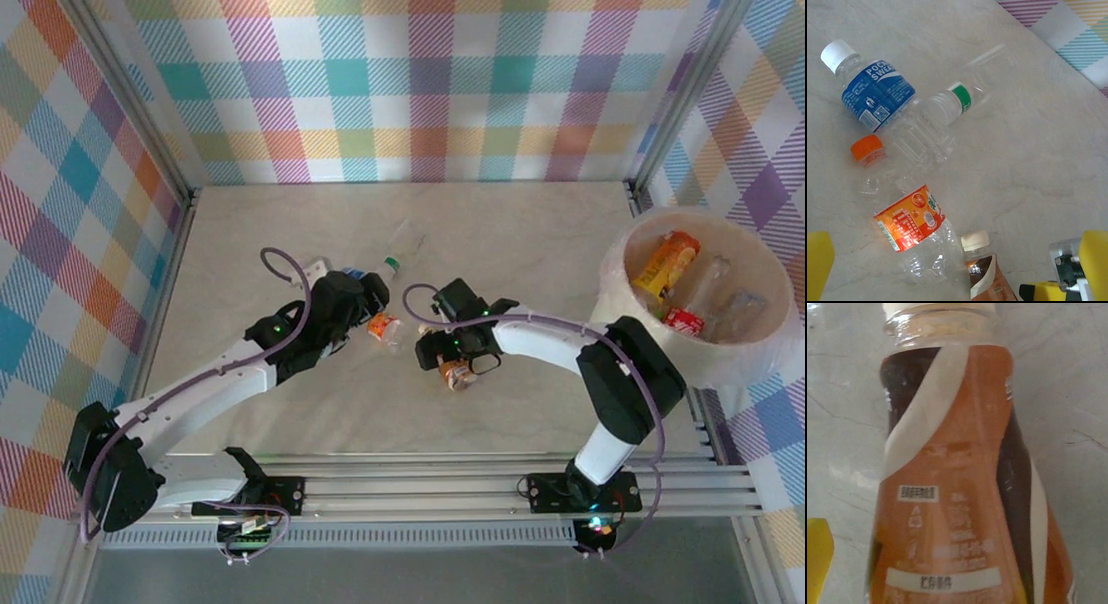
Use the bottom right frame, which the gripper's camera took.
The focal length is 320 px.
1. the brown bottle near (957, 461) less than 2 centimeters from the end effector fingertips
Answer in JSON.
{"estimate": false}
